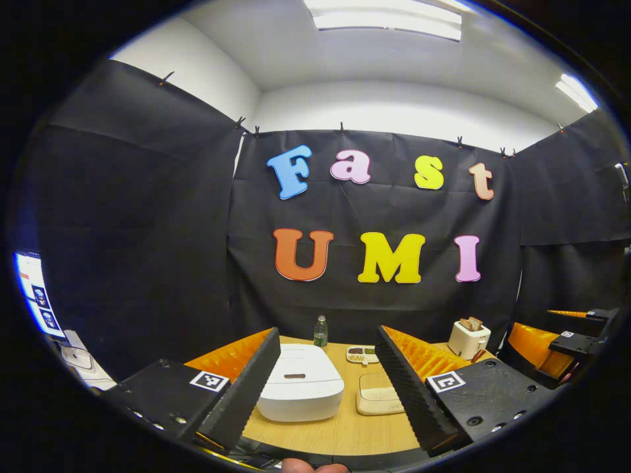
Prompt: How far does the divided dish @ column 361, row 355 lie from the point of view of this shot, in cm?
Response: 69 centimetres

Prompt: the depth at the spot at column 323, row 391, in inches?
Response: 13 inches

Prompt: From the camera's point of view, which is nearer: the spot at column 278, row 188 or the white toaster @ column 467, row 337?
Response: The white toaster @ column 467, row 337

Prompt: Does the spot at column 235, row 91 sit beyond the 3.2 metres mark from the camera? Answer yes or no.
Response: No

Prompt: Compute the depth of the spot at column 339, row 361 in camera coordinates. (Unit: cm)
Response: 66 centimetres

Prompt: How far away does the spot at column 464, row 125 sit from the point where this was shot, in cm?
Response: 117 centimetres

